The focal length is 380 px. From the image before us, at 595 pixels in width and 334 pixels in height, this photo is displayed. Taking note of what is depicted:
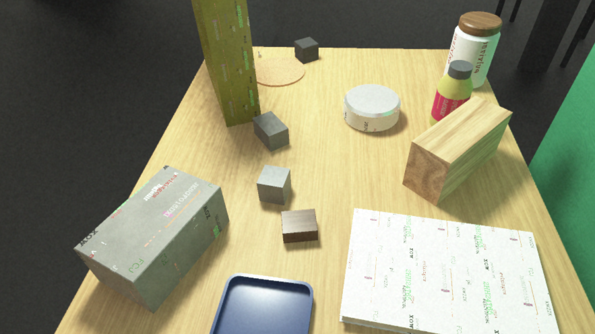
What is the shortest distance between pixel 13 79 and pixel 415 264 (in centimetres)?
240.0

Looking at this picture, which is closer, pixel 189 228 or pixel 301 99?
pixel 189 228

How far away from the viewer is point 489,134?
0.457 metres

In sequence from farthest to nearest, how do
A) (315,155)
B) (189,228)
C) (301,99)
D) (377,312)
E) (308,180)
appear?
1. (301,99)
2. (315,155)
3. (308,180)
4. (189,228)
5. (377,312)

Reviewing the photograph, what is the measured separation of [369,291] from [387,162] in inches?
8.01

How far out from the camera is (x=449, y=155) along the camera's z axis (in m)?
0.424

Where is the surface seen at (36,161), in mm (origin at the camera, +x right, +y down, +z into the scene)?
(-1067, -21, 1570)

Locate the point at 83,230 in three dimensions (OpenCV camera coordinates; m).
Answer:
(-0.729, 0.217, 1.309)

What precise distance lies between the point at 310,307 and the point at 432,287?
12.2cm

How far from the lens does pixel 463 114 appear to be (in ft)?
1.560

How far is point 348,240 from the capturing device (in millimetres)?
437

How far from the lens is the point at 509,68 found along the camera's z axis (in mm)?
1943

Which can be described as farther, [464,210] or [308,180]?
[308,180]

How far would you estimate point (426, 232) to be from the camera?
0.423 meters

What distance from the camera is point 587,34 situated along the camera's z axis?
2.170 m

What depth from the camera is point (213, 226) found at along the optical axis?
43.2cm

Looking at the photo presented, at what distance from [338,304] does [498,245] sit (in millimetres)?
183

